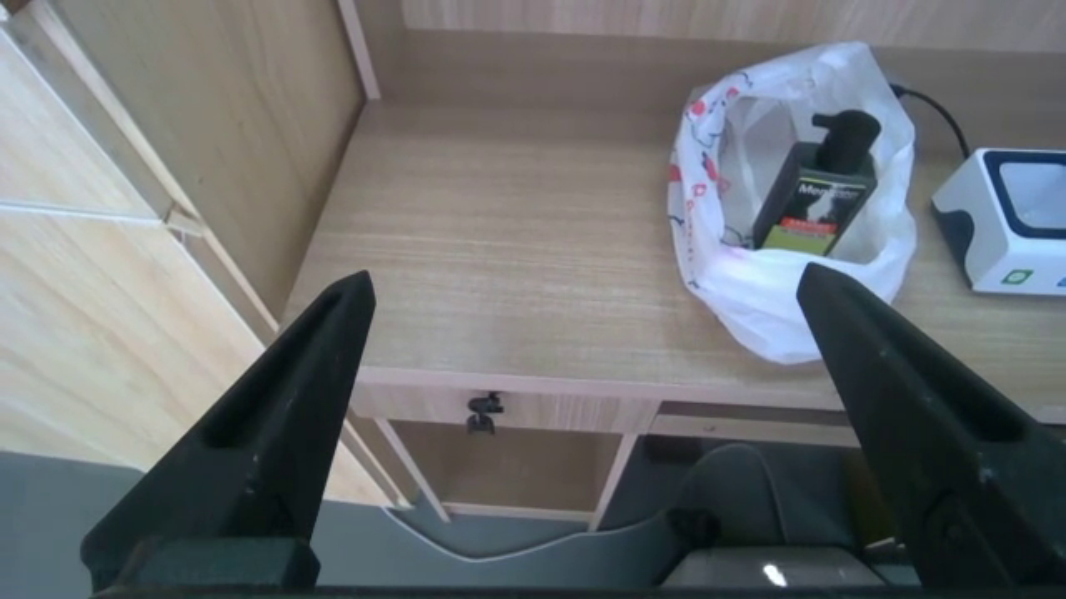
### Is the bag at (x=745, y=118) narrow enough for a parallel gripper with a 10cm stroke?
no

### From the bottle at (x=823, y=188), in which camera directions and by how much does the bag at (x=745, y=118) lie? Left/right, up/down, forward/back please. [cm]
left: 0.1cm / up: 10.3cm / forward: 14.6cm

